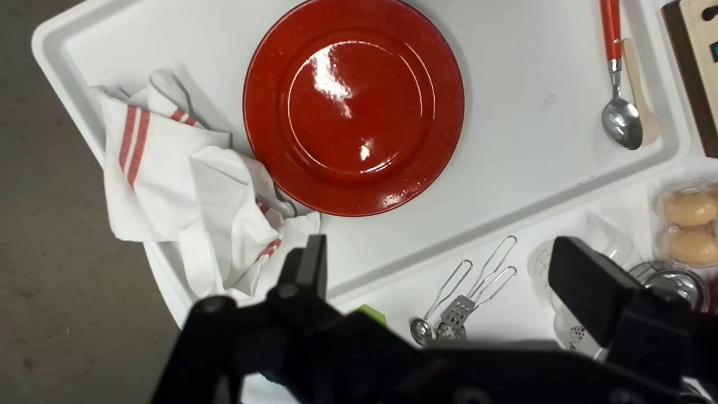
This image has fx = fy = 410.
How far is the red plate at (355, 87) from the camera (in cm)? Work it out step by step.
Actual size ~ 25.5 cm
Opposite edges: (243, 108), (463, 108)
Size in pixels = 463 - 243 = 220 px
Depth = focal length * actual size / size in pixels = 410 * 25.5 / 220 = 47.5 cm
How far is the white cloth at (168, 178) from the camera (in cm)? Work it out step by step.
Actual size ~ 24.6 cm
Opposite edges: (102, 116), (261, 266)
Size in pixels = sqrt((261 - 102)**2 + (266 - 116)**2) = 219 px
Depth = focal length * actual size / size in pixels = 410 * 24.6 / 219 = 46.1 cm
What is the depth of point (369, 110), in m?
0.49
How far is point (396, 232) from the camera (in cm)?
53.6
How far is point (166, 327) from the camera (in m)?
1.40
